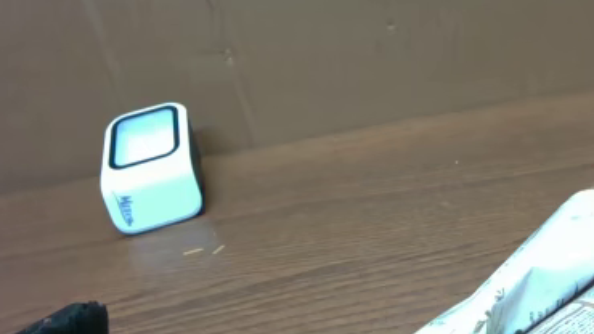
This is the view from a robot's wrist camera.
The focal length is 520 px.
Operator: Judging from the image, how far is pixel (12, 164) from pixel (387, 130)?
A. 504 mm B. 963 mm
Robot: A. 504 mm
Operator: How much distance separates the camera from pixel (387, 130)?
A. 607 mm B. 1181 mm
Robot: A. 607 mm
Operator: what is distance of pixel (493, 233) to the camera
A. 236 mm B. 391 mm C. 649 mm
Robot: B. 391 mm
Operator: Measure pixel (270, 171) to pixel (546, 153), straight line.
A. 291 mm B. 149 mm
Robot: A. 291 mm
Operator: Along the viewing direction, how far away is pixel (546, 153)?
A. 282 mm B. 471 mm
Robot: B. 471 mm
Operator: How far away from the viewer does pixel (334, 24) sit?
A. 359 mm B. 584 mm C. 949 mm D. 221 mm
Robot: B. 584 mm
